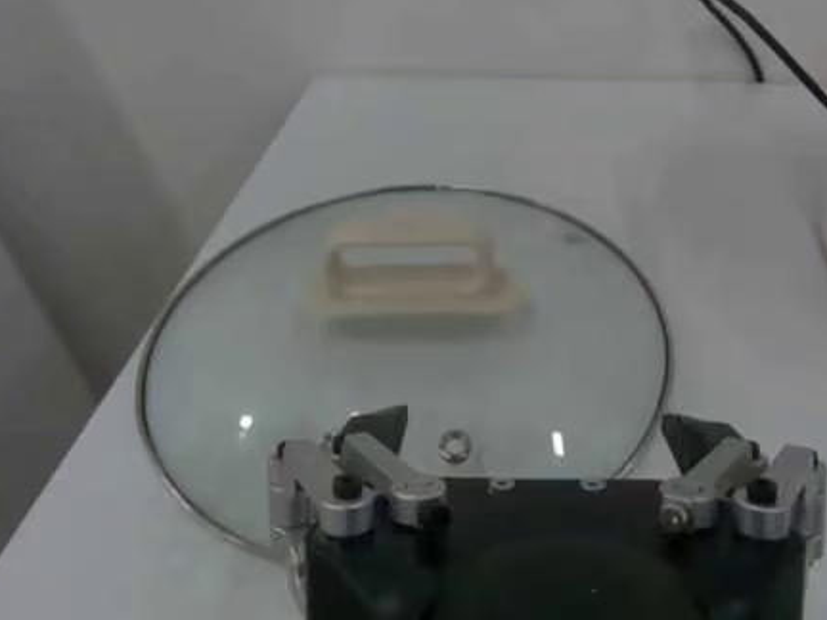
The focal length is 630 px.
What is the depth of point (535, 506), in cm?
15.2
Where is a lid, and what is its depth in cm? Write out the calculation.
Location: (443, 301)
Opposite edges: (138, 408), (655, 299)
Size in pixels = sqrt((655 - 138)^2 + (408 - 299)^2) = 528 px
True size: about 28.0 cm
Depth = focal length * true size / size in pixels = 630 * 28.0 / 528 = 33.4 cm
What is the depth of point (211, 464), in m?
0.281
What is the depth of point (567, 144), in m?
0.530
